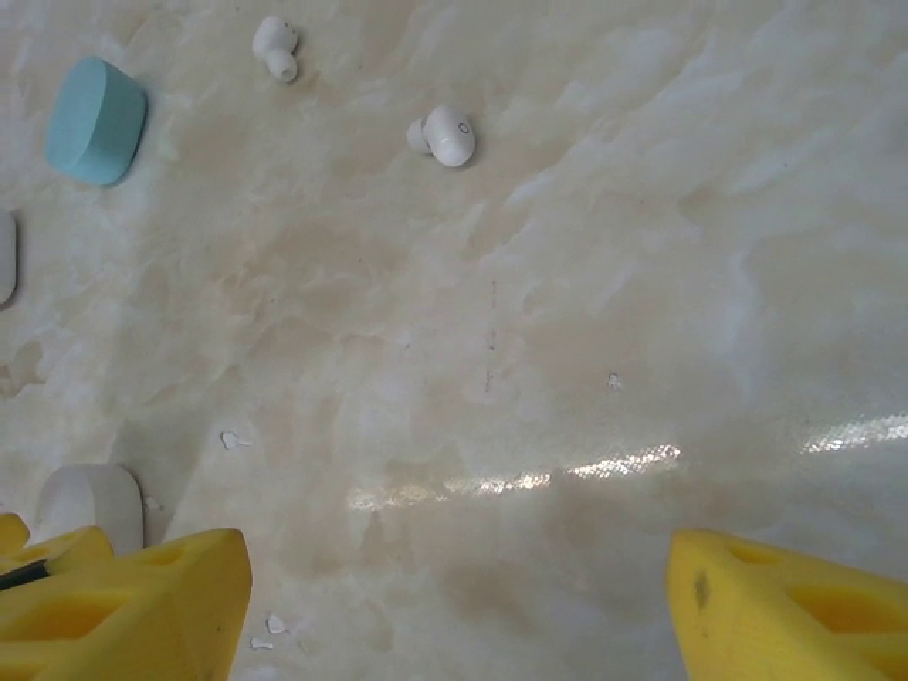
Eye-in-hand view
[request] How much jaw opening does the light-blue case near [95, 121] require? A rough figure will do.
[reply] Roughly 4 centimeters
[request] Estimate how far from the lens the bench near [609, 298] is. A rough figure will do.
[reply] Roughly 17 centimeters
